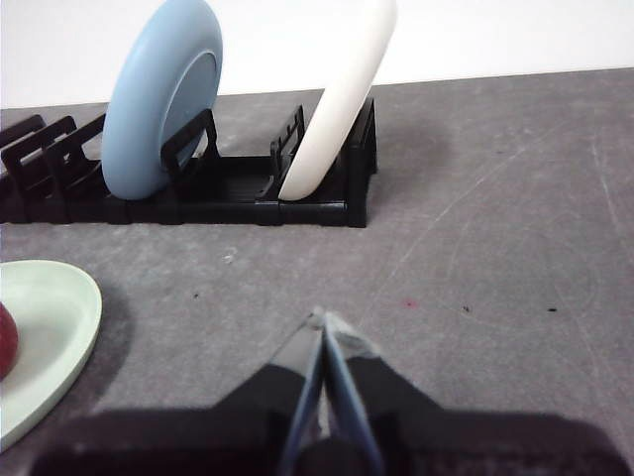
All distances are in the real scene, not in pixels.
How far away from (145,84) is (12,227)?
0.829 feet

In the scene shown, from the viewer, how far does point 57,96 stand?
2.636 feet

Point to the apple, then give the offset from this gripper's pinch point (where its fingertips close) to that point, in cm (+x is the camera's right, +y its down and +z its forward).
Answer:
(7,343), offset (-19.4, 4.0, 13.9)

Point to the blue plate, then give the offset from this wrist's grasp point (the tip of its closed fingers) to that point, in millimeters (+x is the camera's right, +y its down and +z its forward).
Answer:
(163, 94), offset (-122, -133, 206)

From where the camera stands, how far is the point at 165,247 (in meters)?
0.399

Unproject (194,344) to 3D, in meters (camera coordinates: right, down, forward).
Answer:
(-0.086, 0.072, 0.296)

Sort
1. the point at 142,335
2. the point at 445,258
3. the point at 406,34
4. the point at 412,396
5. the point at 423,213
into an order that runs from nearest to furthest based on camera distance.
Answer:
the point at 412,396 → the point at 142,335 → the point at 445,258 → the point at 423,213 → the point at 406,34

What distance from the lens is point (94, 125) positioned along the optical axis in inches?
18.19

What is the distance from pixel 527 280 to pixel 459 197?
0.122 metres

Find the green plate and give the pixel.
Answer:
(50, 336)

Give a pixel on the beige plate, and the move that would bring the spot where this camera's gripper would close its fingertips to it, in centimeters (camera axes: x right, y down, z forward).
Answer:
(342, 90), offset (1.2, -12.3, 16.3)

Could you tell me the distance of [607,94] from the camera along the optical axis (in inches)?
22.95

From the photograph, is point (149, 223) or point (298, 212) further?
point (149, 223)

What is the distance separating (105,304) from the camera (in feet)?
1.121

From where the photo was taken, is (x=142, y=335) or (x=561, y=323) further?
(x=142, y=335)

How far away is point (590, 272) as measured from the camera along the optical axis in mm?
310

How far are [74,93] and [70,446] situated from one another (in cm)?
89.5

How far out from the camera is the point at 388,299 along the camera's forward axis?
0.311 m

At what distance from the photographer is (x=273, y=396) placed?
0.083 metres

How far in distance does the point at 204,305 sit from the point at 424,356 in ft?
0.528

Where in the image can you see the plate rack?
[249,194]

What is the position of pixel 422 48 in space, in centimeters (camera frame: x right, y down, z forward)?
(14.7, -28.5, 67.8)

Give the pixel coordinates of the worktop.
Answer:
(494, 247)
